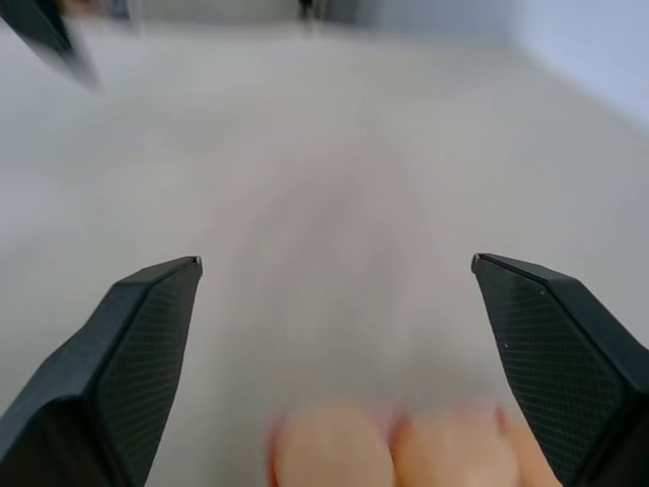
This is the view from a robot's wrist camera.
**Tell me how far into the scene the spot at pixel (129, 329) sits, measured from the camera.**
0.065 m

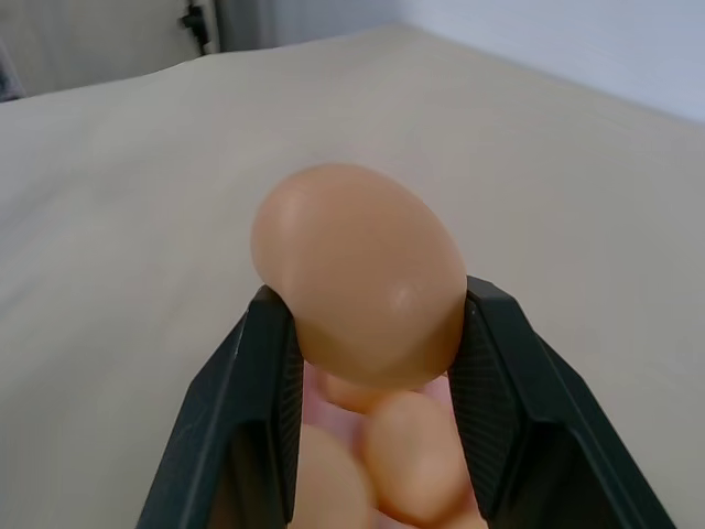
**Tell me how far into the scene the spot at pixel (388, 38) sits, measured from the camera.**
0.785 m

